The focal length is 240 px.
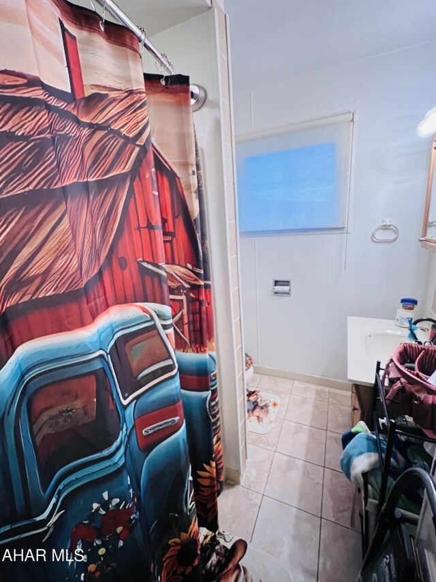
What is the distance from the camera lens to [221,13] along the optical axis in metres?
0.95

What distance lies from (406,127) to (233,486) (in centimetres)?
247

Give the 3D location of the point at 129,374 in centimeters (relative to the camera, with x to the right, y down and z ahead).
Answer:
(-26, 25, 71)

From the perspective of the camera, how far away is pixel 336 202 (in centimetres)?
177

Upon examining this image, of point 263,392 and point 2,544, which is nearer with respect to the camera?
point 2,544

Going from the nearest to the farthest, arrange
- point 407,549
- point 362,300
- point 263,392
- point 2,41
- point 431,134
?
point 2,41 < point 407,549 < point 431,134 < point 362,300 < point 263,392

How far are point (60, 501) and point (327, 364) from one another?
2.07 metres

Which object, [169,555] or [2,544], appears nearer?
[2,544]

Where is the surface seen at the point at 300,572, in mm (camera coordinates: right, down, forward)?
(360, 1224, 1041)

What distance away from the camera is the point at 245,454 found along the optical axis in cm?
150

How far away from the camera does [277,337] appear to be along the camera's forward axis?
227cm

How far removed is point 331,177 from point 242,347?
1.40 meters

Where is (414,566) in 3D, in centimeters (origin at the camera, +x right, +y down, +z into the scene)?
(46, 64, 55)

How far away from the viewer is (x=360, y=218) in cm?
174

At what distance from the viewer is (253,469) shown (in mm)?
1525

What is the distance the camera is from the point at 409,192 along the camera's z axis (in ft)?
5.18

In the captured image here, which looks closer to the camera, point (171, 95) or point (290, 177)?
point (171, 95)

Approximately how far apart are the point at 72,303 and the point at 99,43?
635 mm

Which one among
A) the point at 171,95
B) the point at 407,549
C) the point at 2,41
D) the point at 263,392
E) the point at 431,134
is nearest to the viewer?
the point at 2,41

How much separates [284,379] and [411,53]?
8.21 feet

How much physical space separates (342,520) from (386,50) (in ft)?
8.75

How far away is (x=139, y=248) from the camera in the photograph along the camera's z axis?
71 centimetres

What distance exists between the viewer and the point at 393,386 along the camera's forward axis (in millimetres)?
761
